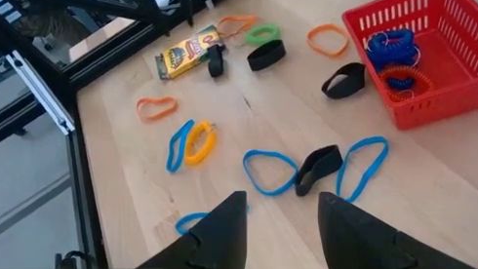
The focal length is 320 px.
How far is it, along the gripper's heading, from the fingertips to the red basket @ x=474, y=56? About 225 mm, forward only.
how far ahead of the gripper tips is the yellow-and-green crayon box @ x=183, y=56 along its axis The yellow-and-green crayon box @ x=183, y=56: 429 mm.
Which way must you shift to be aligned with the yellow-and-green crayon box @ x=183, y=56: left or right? Pretty sure it's left.
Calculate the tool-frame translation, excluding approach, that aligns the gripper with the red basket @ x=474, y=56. Shift 202 mm right and 35 mm up.
